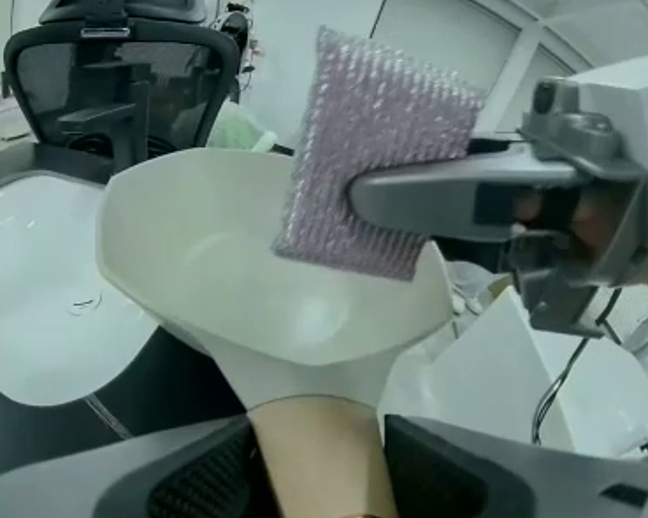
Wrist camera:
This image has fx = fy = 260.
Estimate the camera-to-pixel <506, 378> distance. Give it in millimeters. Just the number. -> 788
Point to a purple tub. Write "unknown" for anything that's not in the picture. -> unknown
